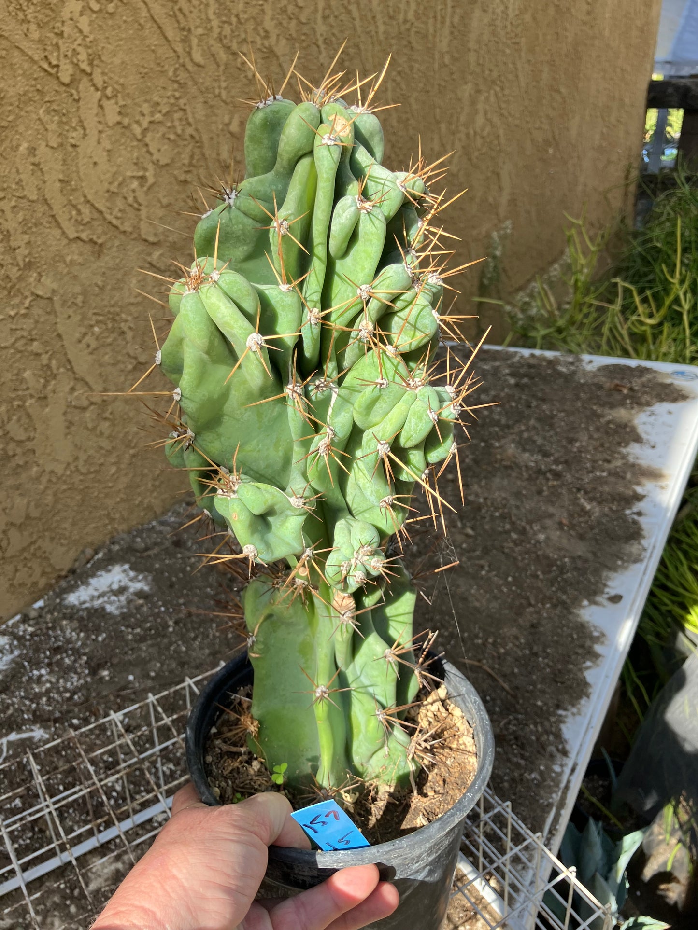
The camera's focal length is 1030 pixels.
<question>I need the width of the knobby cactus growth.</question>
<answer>14.2 cm.</answer>
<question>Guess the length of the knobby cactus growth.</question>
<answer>35.5 cm.</answer>
